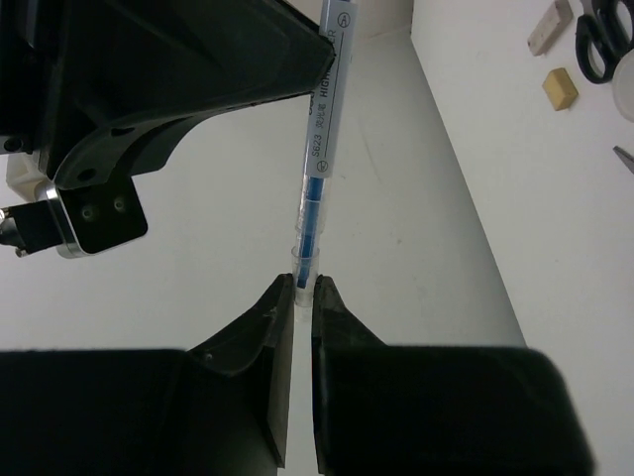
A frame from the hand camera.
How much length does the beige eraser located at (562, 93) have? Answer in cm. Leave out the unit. 3.7
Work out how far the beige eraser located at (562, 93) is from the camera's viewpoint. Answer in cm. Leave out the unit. 35.2
